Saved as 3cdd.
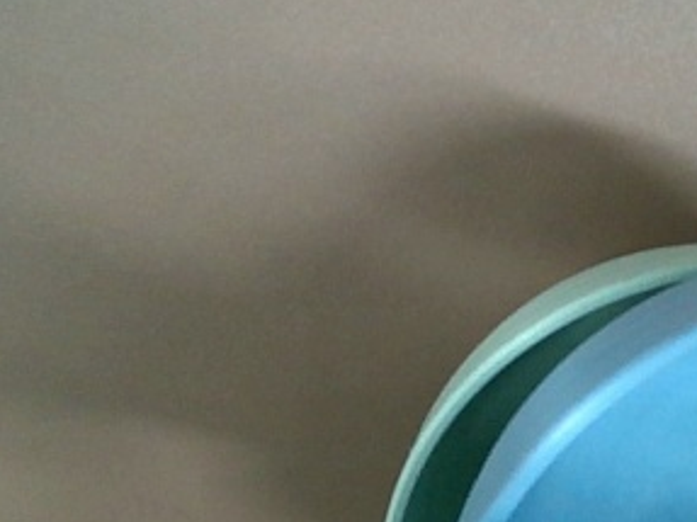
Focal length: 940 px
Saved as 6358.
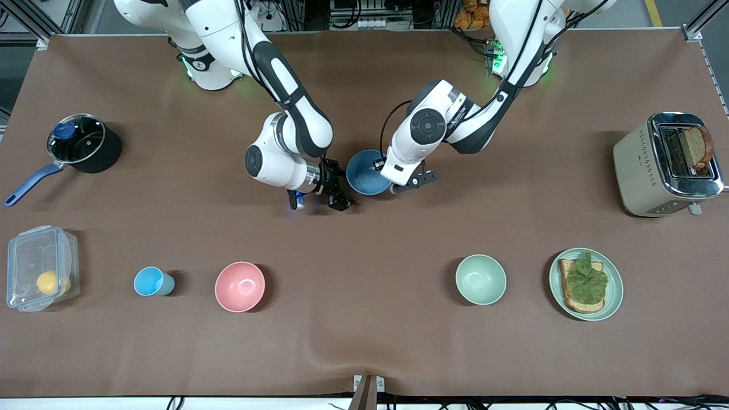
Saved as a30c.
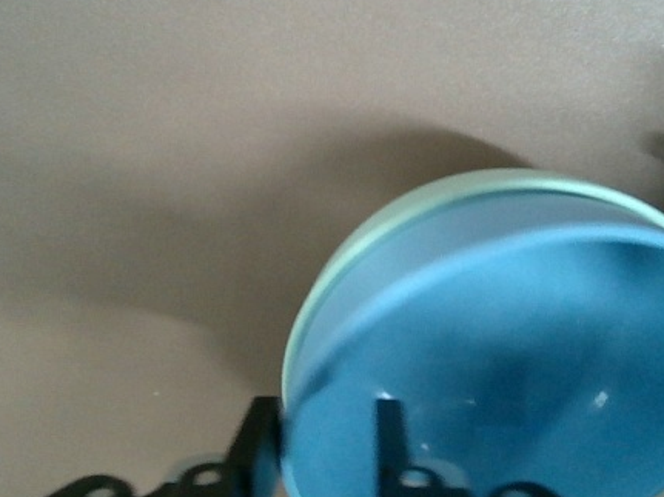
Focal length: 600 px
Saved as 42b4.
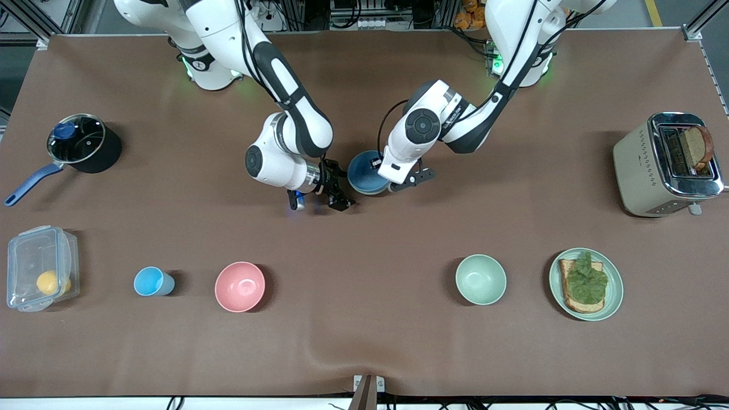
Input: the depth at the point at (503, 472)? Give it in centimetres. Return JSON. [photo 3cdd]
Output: {"value_cm": 12.8}
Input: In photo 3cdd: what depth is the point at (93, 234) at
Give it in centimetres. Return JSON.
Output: {"value_cm": 22.3}
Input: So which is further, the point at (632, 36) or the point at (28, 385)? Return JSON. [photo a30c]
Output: {"value": "point at (28, 385)"}
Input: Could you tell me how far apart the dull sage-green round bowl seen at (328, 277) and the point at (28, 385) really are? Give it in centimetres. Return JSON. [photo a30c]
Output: {"value_cm": 15.6}
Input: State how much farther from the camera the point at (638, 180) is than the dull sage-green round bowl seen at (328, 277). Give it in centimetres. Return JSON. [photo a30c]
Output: {"value_cm": 4.7}
